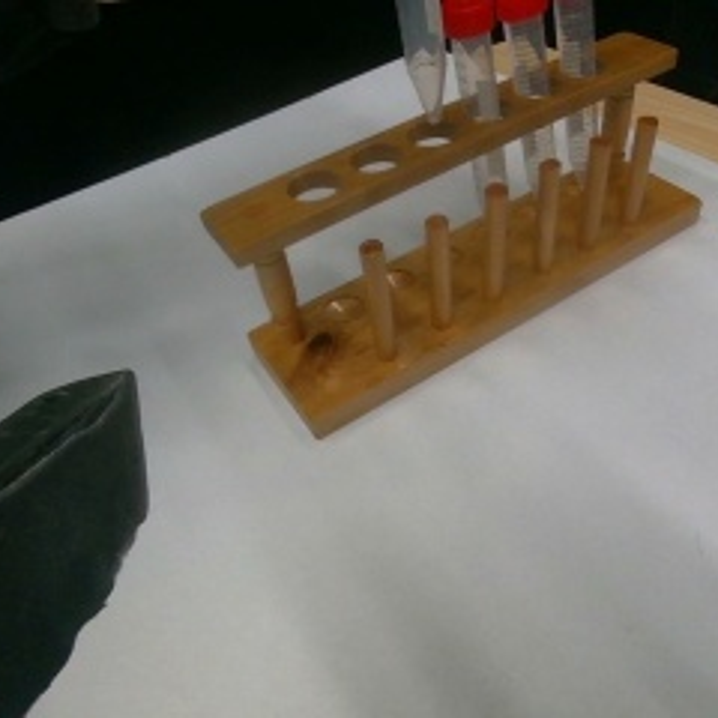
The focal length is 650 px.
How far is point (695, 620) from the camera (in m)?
0.21
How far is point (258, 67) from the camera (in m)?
0.72
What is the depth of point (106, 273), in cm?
38.5
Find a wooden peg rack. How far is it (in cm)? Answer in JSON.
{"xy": [354, 345], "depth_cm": 29.7}
